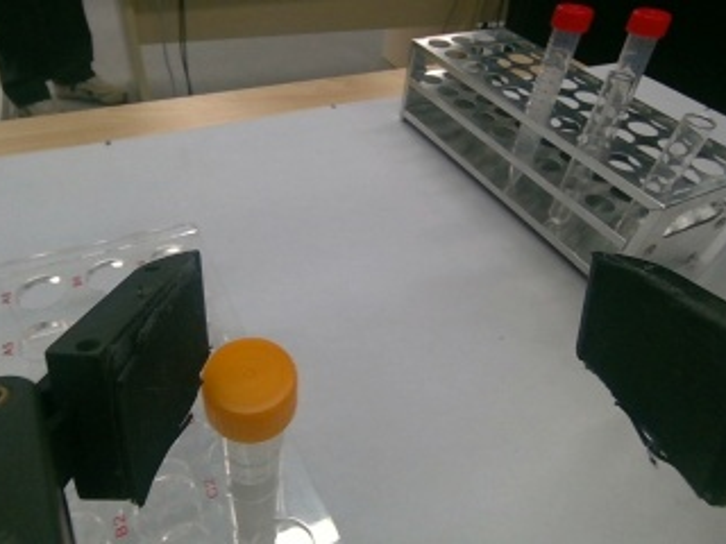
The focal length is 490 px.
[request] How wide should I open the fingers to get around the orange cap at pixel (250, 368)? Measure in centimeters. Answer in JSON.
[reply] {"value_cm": 2.0}
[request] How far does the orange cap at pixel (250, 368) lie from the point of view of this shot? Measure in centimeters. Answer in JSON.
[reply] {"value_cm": 10.7}
